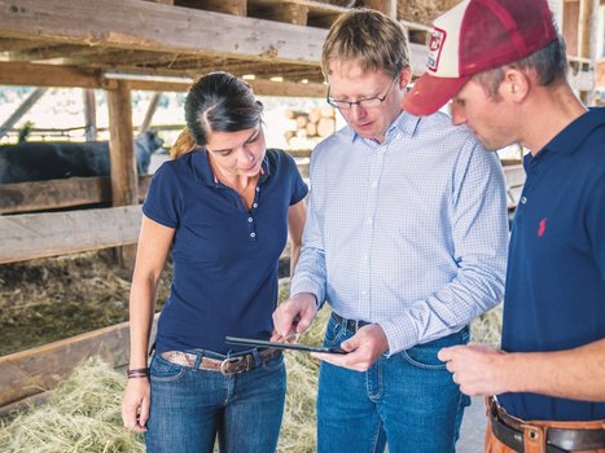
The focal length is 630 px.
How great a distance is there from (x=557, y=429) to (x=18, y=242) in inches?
132

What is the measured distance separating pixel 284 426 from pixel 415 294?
2294 millimetres

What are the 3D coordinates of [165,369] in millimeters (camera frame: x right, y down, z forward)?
(-479, 499, 2176)

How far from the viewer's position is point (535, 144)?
56.5 inches

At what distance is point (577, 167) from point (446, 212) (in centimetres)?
64

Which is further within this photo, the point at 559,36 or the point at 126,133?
the point at 126,133

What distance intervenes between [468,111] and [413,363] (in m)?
0.87

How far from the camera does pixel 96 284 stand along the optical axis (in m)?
7.45

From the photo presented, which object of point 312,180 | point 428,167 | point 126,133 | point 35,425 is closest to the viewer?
point 428,167

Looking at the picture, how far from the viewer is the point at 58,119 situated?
94.3 feet

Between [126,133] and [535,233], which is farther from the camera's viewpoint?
[126,133]

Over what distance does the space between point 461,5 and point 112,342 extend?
3719 millimetres

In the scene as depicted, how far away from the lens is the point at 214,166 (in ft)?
7.41

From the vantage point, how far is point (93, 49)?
535 cm

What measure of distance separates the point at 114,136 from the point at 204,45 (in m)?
3.75

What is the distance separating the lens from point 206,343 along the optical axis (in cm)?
219

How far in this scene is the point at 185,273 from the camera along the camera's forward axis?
225 centimetres

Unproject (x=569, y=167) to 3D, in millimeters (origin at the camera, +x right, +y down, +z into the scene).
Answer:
(563, -124, 1339)

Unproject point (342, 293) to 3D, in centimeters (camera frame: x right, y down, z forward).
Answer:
(13, 22, 210)

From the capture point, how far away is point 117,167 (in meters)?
7.52

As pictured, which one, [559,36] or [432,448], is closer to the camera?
[559,36]

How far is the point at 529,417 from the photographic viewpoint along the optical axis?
4.93 ft

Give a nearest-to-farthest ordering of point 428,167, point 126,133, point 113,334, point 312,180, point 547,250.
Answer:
point 547,250 → point 428,167 → point 312,180 → point 113,334 → point 126,133
